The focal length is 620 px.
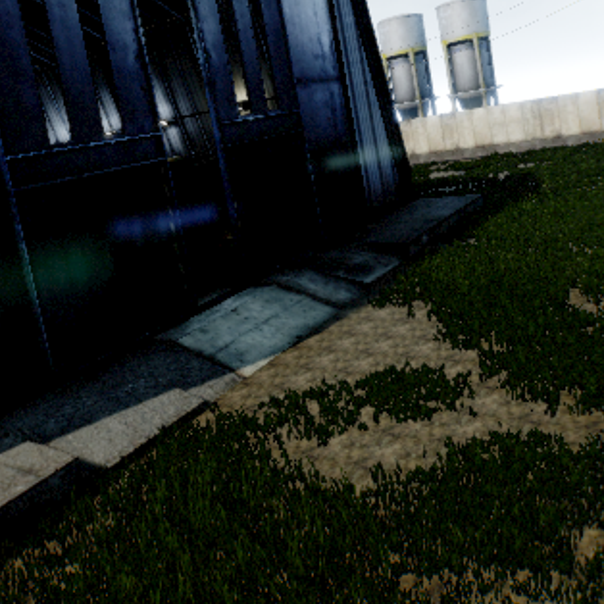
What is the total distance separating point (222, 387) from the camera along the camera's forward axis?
13913 mm

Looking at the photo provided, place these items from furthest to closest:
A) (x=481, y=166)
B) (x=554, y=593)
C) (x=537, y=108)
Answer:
1. (x=537, y=108)
2. (x=481, y=166)
3. (x=554, y=593)

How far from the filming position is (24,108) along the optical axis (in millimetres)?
12696

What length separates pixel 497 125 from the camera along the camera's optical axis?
44487 millimetres

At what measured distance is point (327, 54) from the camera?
2307 centimetres

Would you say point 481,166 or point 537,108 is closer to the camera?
point 481,166

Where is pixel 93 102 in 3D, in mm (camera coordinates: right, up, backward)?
(-5081, 4856, -14143)

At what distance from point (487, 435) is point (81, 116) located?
1096 centimetres

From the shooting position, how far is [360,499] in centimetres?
891

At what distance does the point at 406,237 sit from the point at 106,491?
1441 cm

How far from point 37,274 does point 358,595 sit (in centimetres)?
938

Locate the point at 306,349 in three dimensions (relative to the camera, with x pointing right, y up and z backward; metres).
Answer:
(0.09, -1.00, -15.33)

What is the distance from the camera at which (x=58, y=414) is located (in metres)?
12.6

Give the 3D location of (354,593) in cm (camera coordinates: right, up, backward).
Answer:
(54, -299, -730)

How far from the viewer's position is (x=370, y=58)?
85.2ft

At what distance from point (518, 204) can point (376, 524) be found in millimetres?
19578

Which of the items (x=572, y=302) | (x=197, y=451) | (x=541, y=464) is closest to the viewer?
(x=541, y=464)

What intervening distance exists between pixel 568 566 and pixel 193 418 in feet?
24.1

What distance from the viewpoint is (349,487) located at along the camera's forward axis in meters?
9.41

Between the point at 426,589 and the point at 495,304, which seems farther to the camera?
the point at 495,304

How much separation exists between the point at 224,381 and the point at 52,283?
4.37 meters

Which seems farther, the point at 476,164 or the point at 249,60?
the point at 476,164

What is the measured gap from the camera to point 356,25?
24947 mm
